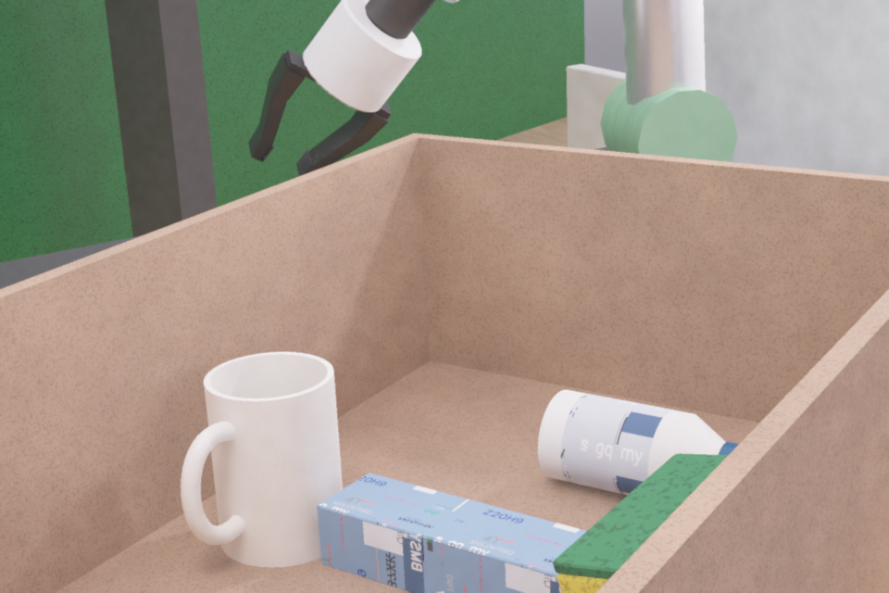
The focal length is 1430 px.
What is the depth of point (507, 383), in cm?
100.3
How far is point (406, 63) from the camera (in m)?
1.088
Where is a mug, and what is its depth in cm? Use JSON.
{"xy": [266, 458], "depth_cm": 75.1}
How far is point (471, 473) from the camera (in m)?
0.869
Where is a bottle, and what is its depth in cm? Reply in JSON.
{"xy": [617, 440], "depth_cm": 80.8}
